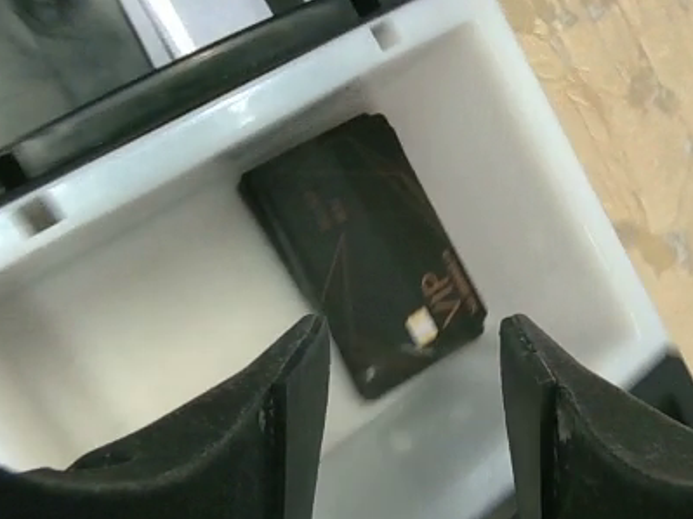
I'm trying to tell which is farther from the camera, the spot at pixel (117, 346) or the spot at pixel (462, 18). The spot at pixel (117, 346)
What depth does the camera see the spot at pixel (23, 391) at? Approx. 20.6 centimeters
How far away from the viewer does the spot at pixel (653, 328) sit? Approx. 18.9 centimeters
